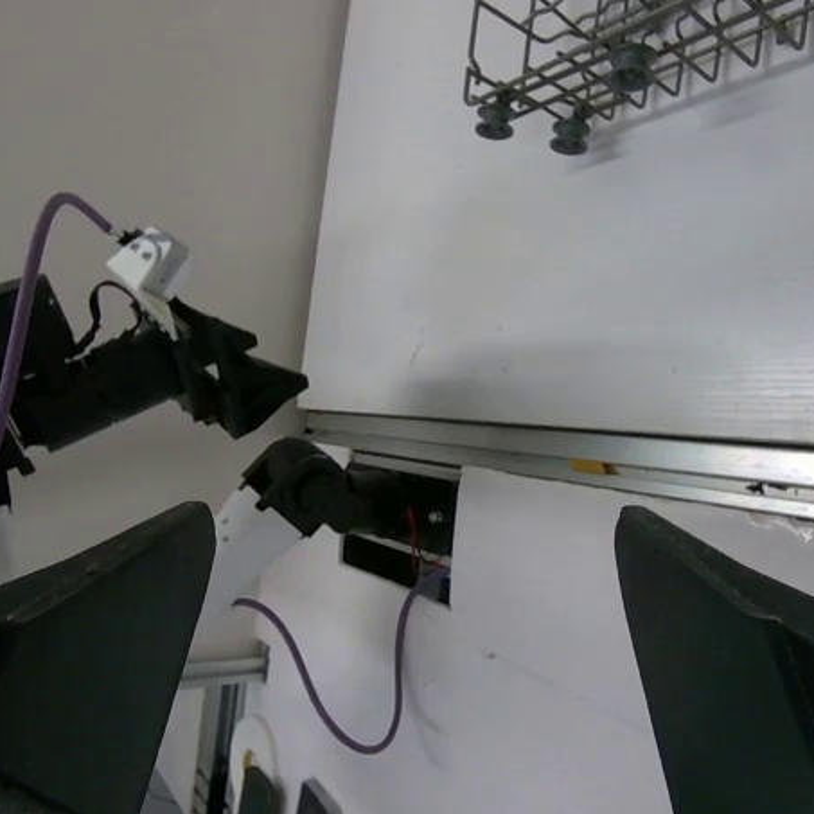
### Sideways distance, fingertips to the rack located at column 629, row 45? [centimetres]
right: 12

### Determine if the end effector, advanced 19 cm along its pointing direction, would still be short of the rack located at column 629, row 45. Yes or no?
yes

